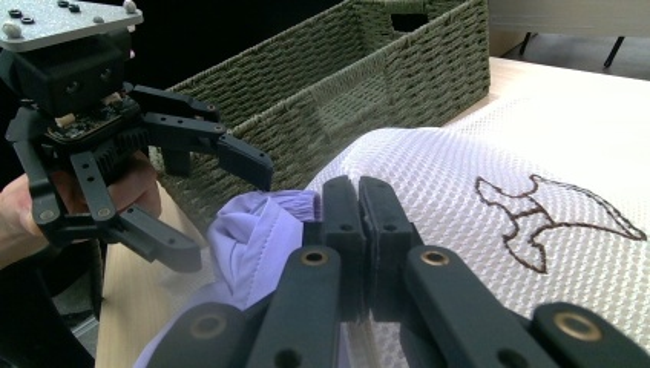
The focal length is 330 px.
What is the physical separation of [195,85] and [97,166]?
0.352 metres

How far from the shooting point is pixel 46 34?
139 mm

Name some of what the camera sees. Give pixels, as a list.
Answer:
- white mesh bag (460, 177)

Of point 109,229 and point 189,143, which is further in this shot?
point 189,143

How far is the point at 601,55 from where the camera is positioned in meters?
1.550

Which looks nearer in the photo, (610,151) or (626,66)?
(610,151)

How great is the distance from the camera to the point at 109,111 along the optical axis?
187mm

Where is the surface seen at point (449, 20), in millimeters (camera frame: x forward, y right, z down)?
(346, 131, -170)

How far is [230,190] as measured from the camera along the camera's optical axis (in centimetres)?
30.5

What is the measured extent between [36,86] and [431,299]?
0.195m

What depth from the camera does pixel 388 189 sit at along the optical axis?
0.332ft

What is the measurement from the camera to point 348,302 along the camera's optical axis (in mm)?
83

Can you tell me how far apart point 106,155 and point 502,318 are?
0.658 ft

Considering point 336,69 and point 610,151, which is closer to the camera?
point 610,151

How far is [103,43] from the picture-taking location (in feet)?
0.544

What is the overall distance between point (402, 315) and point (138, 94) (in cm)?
20.8

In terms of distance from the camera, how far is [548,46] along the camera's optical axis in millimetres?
1771

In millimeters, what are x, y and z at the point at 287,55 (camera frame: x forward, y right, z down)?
(535, -60, -205)
